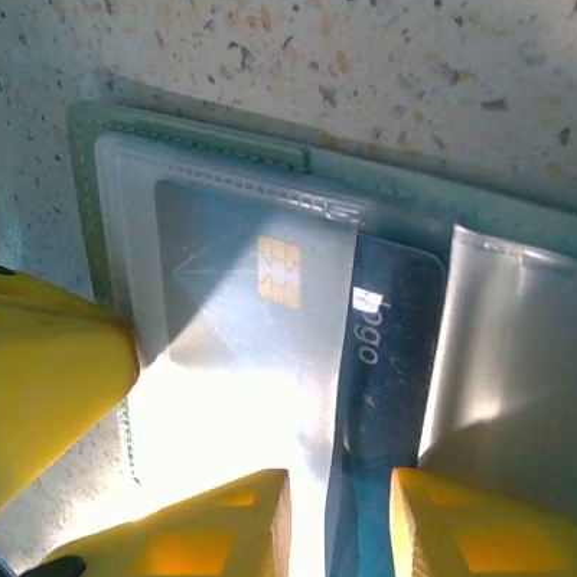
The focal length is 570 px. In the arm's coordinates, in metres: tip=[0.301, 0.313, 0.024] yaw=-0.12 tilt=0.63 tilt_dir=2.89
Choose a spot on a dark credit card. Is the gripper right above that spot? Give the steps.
Dark credit card: pixel (382, 355)
Spot straight below the gripper: (364, 473)
Error right in the image ≈ 0.004 m
Error up in the image ≈ 0.026 m
Image right, in the arm's axes = (cos(yaw), sin(yaw)) = (cos(-0.12), sin(-0.12)) = (0.993, -0.120)
Image up, in the arm's axes = (-sin(yaw), cos(yaw)) = (0.120, 0.993)
Move = error right × image right + error up × image up = 0.004 × (0.993, -0.120) + 0.026 × (0.120, 0.993) = (0.007, 0.025) m
Goal = tip + move = (0.301, 0.313) + (0.007, 0.025) = (0.308, 0.338) m
Distance to move = √(0.007² + 0.025²) = 0.026 m
Lined up (within 0.02 m)? 0.026 ≥ 0.02, so no
